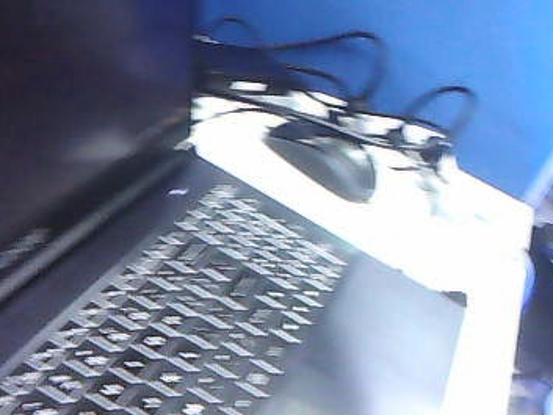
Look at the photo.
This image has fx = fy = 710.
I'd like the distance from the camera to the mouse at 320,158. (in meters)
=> It's 0.576 m away.
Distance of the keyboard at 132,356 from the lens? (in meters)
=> About 0.366 m from the camera.
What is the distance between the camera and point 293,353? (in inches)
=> About 15.9 in.
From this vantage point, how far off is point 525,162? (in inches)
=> I'd estimate 30.9 in.
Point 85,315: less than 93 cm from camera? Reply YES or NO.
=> YES.
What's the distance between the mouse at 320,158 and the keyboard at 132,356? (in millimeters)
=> About 259 mm, straight-line.
